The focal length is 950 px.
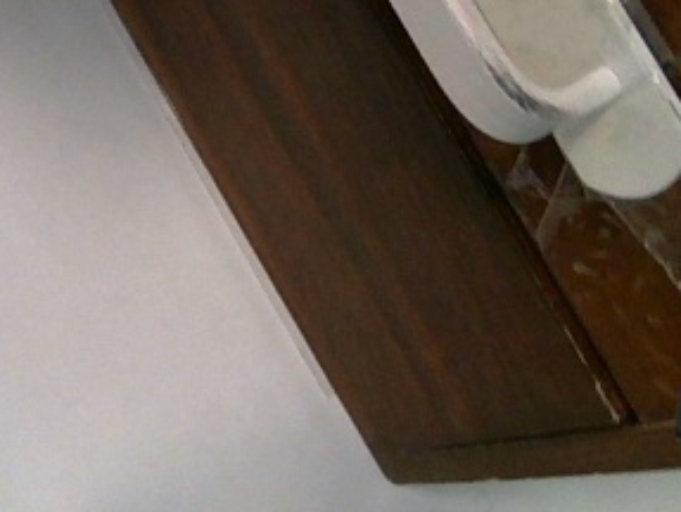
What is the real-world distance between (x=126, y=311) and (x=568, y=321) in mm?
140

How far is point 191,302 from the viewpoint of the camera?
32.1cm

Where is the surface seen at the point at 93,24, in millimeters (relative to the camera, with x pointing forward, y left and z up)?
(327, 89, 83)

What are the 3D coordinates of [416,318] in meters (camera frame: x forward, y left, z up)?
(0.285, -0.021, -0.018)

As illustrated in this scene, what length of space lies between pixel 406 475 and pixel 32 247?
14.7cm

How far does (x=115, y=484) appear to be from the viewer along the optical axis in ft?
0.958

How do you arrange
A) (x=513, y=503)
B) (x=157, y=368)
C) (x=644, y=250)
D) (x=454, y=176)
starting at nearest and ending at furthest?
(x=644, y=250), (x=454, y=176), (x=157, y=368), (x=513, y=503)

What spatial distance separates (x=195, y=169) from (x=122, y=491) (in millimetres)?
113

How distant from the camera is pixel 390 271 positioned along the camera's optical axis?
284mm

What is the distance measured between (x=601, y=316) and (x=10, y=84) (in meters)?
0.199

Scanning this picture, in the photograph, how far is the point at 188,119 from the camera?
12.88 inches

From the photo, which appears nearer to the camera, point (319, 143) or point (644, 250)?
point (644, 250)

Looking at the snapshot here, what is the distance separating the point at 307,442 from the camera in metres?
0.331

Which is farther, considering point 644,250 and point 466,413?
point 466,413

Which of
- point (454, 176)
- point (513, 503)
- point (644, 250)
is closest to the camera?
point (644, 250)

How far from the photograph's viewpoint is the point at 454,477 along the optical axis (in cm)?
31.3

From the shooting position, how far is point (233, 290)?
1.083 feet

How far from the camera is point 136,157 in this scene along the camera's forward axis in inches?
12.73

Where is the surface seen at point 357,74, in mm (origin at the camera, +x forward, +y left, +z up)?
(255, -4, 49)

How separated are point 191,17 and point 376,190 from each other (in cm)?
8.6

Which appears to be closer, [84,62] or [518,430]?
[518,430]

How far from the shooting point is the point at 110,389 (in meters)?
0.298

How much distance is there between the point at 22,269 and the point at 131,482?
0.247 feet
